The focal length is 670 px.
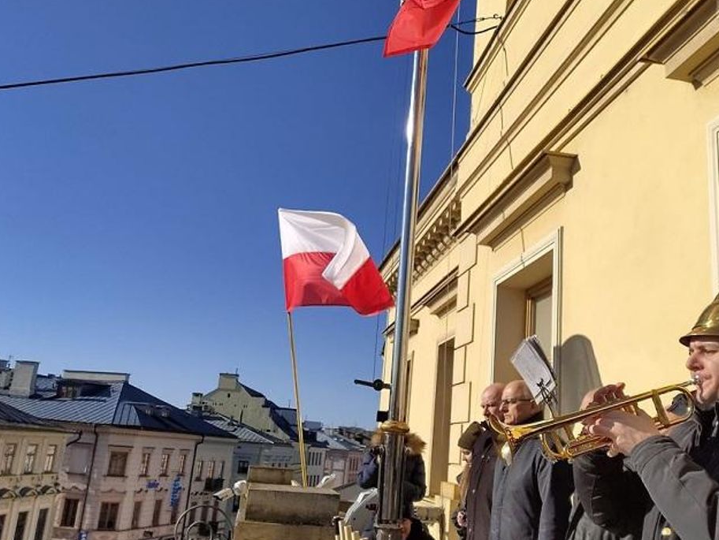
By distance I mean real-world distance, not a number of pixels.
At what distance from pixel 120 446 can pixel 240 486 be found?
36.4 m

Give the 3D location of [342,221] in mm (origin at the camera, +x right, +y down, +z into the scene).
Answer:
(-177, -500, 6922)

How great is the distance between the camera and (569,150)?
522 cm

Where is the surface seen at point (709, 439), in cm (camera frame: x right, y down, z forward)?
(114, 55, 214)

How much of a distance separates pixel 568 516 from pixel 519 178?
3.33 meters

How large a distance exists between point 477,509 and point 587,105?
2986 mm

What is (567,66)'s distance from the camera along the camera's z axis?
212 inches

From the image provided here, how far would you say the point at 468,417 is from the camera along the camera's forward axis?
6822 millimetres

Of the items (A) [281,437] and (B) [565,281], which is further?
(A) [281,437]

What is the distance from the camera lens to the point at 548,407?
15.8 feet

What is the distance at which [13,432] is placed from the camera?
109 feet

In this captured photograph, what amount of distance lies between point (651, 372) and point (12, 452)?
35736mm

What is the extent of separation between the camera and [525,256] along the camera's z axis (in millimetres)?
5873

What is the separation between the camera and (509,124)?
21.6 ft

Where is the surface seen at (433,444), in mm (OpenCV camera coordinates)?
(1088, 2544, 9785)

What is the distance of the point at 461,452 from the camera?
22.1 feet

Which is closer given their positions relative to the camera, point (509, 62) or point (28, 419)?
point (509, 62)

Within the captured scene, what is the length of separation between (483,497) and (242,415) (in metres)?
64.0

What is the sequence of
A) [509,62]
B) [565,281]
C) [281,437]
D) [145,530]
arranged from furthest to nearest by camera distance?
[281,437]
[145,530]
[509,62]
[565,281]

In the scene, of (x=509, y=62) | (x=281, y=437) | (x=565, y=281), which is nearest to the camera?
(x=565, y=281)

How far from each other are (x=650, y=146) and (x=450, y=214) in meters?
5.25

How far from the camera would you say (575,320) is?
4.85 m
